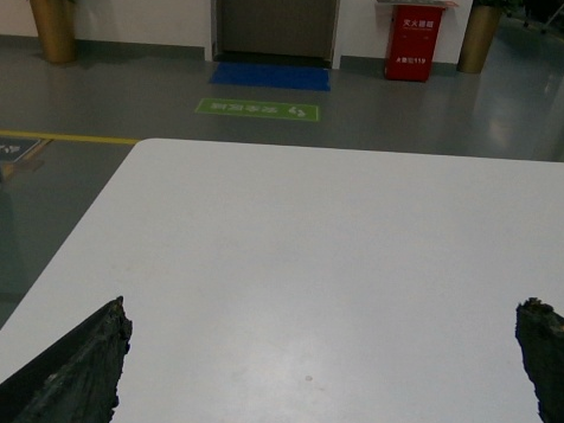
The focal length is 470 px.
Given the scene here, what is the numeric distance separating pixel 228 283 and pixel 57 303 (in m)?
0.148

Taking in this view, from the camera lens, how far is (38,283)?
1.376 ft

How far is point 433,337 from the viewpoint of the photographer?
387 mm

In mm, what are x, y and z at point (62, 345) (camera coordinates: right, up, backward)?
(-38, -23, -81)

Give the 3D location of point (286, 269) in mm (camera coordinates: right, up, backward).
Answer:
(4, -57, -461)

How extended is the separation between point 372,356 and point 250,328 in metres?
0.099

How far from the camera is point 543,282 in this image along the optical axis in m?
0.467

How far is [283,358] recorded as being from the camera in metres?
0.358

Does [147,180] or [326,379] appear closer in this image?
[326,379]

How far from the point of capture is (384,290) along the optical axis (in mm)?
438

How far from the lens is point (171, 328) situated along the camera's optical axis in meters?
0.380

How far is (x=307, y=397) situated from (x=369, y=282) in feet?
0.495

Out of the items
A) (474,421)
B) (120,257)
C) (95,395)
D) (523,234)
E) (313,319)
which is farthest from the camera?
(523,234)

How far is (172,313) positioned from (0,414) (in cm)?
34.1

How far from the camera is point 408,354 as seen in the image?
14.46 inches

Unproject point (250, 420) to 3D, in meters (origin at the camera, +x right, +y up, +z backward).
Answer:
(-0.021, -0.137, -0.308)

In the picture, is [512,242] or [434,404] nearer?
[434,404]

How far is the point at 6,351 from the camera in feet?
1.145

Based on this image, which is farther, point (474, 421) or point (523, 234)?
point (523, 234)

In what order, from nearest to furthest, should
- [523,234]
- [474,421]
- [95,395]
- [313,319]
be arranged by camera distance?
[95,395] → [474,421] → [313,319] → [523,234]

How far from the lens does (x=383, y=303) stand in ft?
1.380

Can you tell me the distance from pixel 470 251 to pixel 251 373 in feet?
0.939

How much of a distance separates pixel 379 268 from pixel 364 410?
0.174 meters
